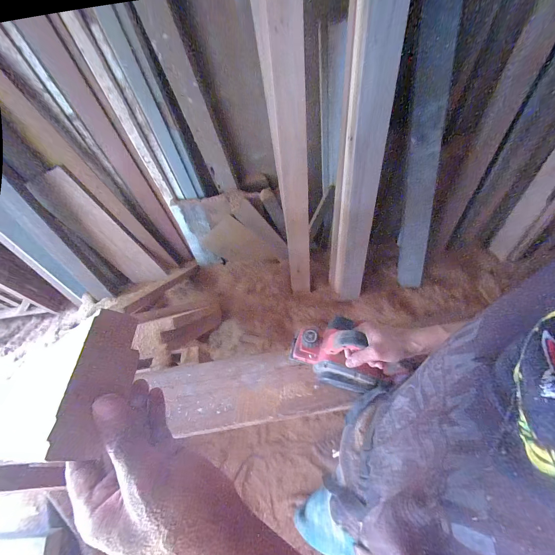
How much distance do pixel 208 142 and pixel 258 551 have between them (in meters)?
1.192

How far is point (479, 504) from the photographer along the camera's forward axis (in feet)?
0.534

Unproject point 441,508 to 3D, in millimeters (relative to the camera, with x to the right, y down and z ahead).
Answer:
(123, 173, 187)

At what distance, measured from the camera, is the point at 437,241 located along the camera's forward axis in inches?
49.13

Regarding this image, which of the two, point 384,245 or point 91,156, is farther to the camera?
point 384,245

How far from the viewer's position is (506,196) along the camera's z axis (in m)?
1.125

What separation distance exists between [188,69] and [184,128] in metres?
0.191

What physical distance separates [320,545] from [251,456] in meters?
0.631

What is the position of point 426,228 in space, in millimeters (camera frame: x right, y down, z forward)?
(718, -238, 1205)

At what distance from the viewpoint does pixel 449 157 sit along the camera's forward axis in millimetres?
920

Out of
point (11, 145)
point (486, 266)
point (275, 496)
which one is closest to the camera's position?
point (11, 145)

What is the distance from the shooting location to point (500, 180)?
41.43 inches

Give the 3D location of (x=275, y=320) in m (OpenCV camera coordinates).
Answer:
(-0.012, 0.230, 1.327)

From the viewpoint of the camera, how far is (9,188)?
88.5 cm

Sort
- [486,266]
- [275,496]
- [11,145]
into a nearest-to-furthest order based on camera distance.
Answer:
[11,145], [275,496], [486,266]

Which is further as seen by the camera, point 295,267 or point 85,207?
point 295,267

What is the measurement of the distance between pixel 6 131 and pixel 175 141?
1.795ft

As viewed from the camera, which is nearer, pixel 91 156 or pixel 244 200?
pixel 91 156

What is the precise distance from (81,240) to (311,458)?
4.710ft

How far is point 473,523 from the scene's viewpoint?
0.162m

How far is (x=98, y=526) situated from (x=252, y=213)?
1226 millimetres

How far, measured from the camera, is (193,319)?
0.954 meters

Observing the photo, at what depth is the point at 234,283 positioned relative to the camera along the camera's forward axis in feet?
4.590
